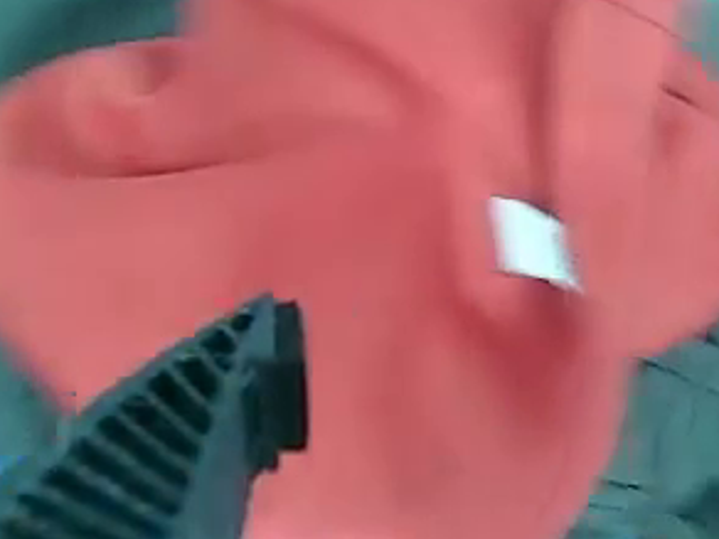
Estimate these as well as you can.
- Range to the point at x=97, y=8 (centimetres)? Digits only.
= 26.6
- What depth does the camera see the point at x=107, y=97 at (centimetres)? Digits only.
= 23.1
- What is the depth value of the point at x=185, y=407 (centimetres)? Digits only.
= 11.3
- dist the point at x=107, y=97 to the point at x=185, y=407 (centimetres)? Digits only.
= 13.3
- Let me know the depth of the point at x=16, y=385. (in centimetres) Digits only.
= 25.8
